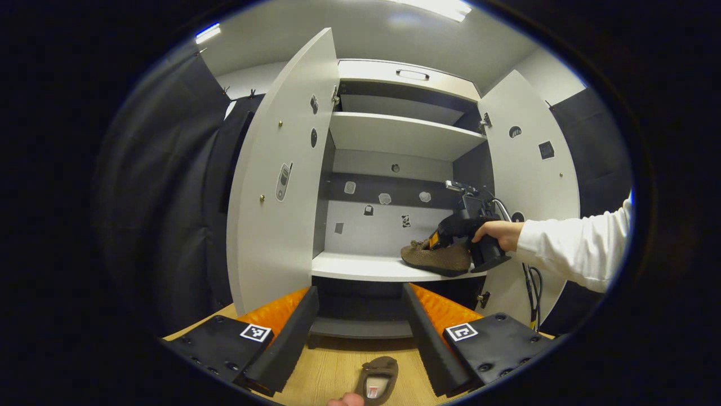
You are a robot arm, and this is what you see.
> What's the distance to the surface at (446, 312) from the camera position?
8.9 centimetres.
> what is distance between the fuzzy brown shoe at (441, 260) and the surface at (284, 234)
33.1 centimetres.
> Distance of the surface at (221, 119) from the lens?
72.3 centimetres.
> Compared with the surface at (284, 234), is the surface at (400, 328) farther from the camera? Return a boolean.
True
